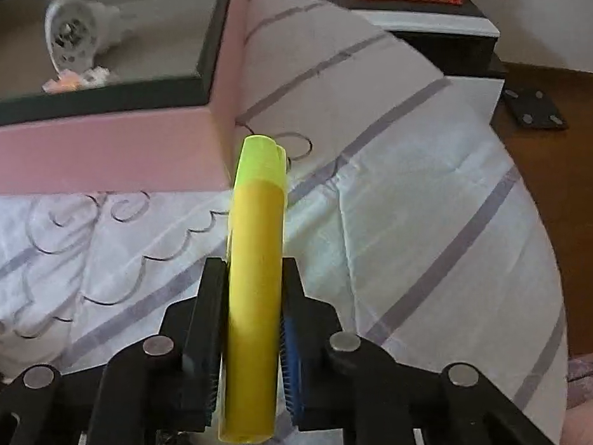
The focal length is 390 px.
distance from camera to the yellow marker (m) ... 0.11
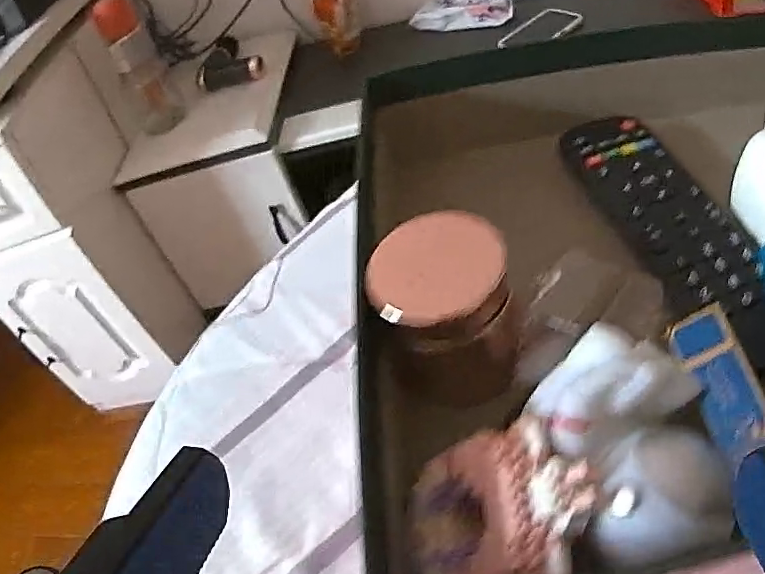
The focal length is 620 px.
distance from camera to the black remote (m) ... 0.23
